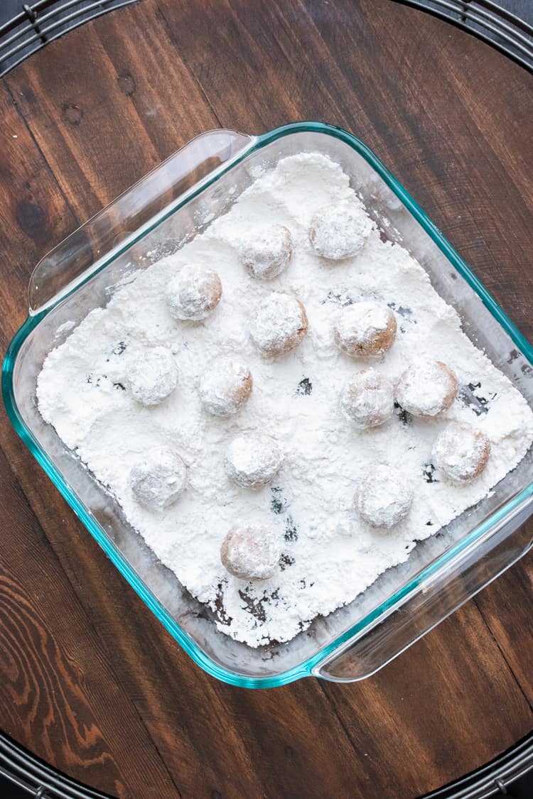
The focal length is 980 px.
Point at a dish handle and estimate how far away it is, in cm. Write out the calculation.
Pixel: (132, 216)
Edge pixels: (28, 299), (236, 131)
Span in the image = sqrt((236 - 28)^2 + (299 - 131)^2) = 267 px
Real span: about 14.7 cm
Depth = focal length * real span / span in the image = 980 * 14.7 / 267 = 54.0 cm
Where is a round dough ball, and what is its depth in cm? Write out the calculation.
Pixel: (278, 324)
Edge pixels: (266, 354), (289, 294)
Span in the image = sqrt((289 - 266)^2 + (354 - 294)^2) = 64 px
Real span: about 3.4 cm
Depth = focal length * real span / span in the image = 980 * 3.4 / 64 = 52.1 cm
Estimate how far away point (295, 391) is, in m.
0.54
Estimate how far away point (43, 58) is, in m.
0.55
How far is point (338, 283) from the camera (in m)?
0.55
